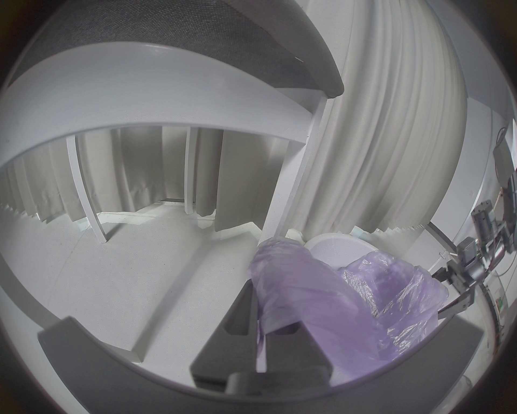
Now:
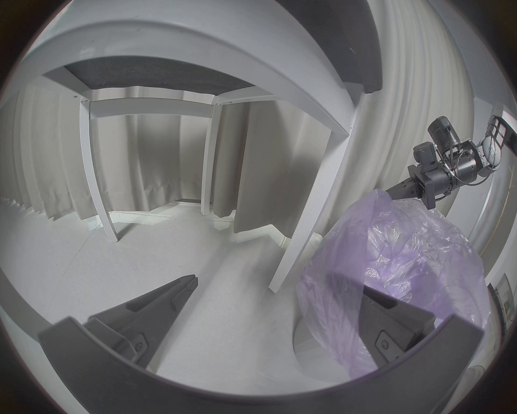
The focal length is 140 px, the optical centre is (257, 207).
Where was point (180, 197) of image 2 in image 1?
[164, 197]
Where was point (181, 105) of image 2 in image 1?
hidden
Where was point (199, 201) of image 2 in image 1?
[182, 201]
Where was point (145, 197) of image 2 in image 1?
[131, 198]
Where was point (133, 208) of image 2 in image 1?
[120, 209]
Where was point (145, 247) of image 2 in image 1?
[132, 247]
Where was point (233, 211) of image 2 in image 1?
[215, 210]
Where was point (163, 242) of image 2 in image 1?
[149, 242]
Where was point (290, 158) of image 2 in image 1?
[268, 159]
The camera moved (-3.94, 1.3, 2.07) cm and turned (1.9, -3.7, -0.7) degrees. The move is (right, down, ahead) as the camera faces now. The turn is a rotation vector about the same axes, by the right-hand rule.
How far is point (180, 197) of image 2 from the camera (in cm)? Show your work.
Same point in image 1: (164, 197)
Lens distortion: too large to triangulate
Depth ≈ 51.7 cm
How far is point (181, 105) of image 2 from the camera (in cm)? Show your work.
Same point in image 1: hidden, so can't triangulate
Depth ≈ 27.2 cm
